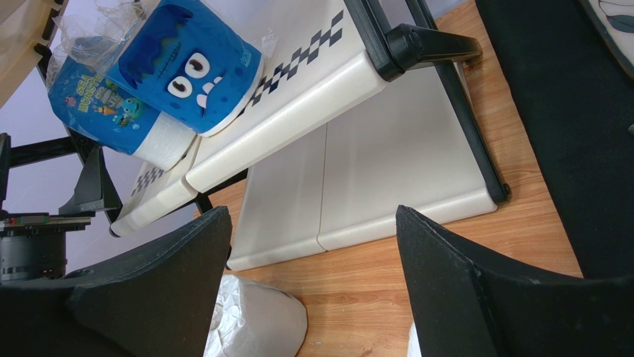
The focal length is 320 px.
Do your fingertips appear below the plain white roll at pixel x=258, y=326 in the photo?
No
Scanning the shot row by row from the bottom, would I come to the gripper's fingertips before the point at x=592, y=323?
No
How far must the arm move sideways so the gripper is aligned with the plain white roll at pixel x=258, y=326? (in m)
Left 0.062 m
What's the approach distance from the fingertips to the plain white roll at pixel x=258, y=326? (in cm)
2.0 cm
